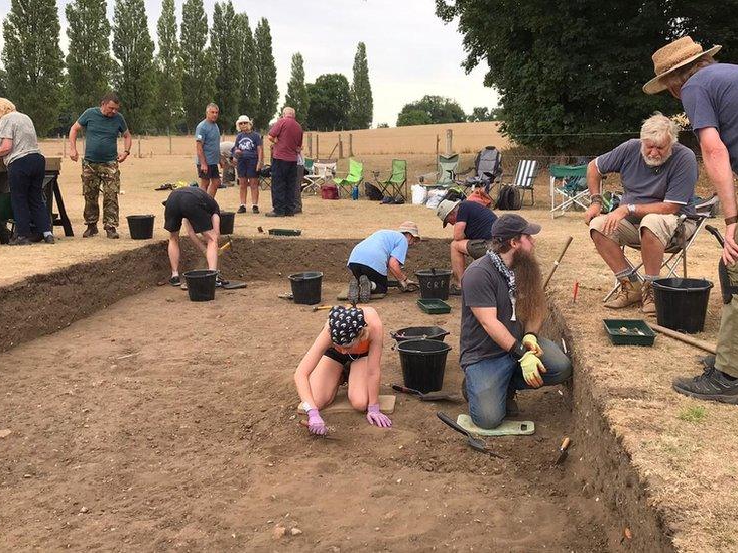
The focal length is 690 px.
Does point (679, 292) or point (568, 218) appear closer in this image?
point (679, 292)

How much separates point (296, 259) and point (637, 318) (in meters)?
5.05

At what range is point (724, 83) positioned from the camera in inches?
130

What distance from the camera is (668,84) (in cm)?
371

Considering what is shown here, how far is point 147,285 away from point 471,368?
5237 mm

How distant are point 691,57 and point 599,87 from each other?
14950 millimetres

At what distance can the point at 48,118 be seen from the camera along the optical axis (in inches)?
1695

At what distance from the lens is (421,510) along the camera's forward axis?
3456 mm

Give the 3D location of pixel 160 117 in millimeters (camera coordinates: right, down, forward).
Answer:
(-15926, -12212, 53842)

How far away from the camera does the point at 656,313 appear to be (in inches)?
197

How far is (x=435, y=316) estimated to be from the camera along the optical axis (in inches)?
279

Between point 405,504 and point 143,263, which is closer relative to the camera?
point 405,504

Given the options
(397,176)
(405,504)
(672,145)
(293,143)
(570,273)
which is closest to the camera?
(405,504)

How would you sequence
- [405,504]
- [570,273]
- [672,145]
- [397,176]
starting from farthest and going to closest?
[397,176] → [570,273] → [672,145] → [405,504]

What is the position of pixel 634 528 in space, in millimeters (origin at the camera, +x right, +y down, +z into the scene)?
(1050, 996, 2691)

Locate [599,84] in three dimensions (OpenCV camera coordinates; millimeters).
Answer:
(5882, -4917, 17423)

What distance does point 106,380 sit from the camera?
17.4ft

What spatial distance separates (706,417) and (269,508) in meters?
2.18

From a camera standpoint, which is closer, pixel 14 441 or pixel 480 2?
pixel 14 441

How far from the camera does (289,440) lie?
14.1 feet

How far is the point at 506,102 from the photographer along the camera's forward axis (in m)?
19.9

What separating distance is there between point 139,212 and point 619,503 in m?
10.8

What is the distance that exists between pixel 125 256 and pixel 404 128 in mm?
52640
